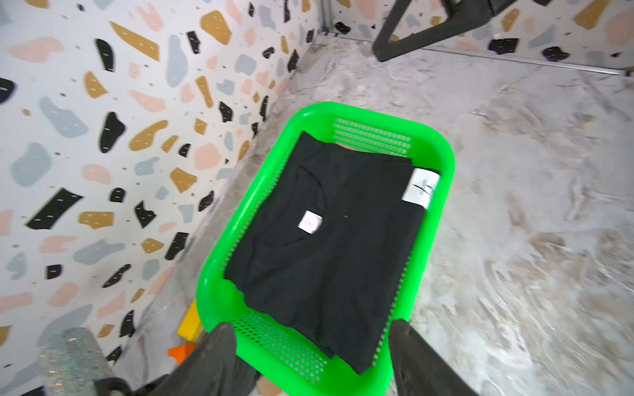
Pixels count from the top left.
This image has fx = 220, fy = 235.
Question: To grab the yellow block near <190, 327>, do I steer left or right?
A) right
B) left
Answer: B)

Question: How far do you have to raise or lower the gripper, in its own frame, to point straight at the orange block near <179, 352>?
A) 26.6 cm down
B) 26.6 cm up
Answer: A)

Question: Tell me whether the orange block near <179, 352> is left or right of the end effector.
A) left
B) right
Answer: A)

Question: How far does the TCP still need to travel forward to reach the level of the orange block near <179, 352>?
A) 7.0 cm
B) 1.5 cm
C) 15.1 cm
D) 3.2 cm
Answer: C)

